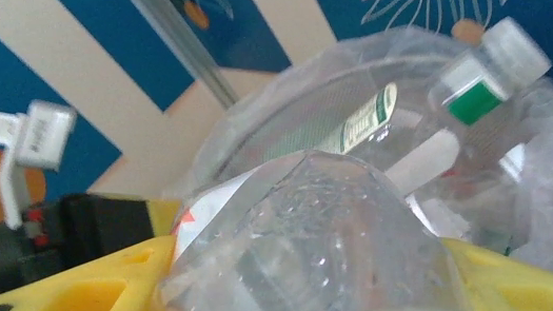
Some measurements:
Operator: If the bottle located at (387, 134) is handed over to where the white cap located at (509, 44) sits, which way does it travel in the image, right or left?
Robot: Right
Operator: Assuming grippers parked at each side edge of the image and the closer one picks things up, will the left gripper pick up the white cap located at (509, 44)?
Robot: No
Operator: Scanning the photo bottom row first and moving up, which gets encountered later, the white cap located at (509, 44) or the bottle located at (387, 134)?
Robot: The white cap
